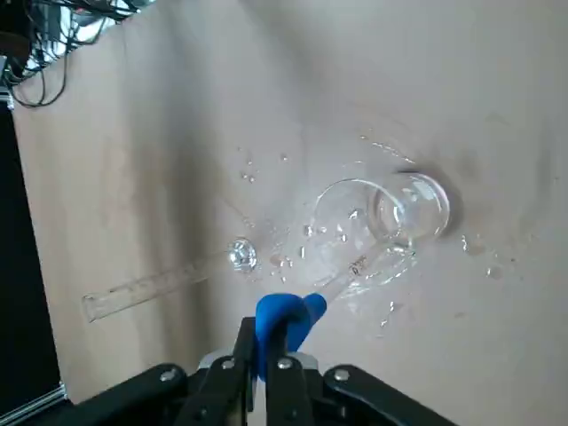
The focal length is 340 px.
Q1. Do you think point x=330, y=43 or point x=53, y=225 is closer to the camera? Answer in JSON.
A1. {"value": "point x=330, y=43"}

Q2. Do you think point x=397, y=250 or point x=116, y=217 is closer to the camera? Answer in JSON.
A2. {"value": "point x=397, y=250"}

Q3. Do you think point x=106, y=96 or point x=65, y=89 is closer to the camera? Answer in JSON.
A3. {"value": "point x=106, y=96"}

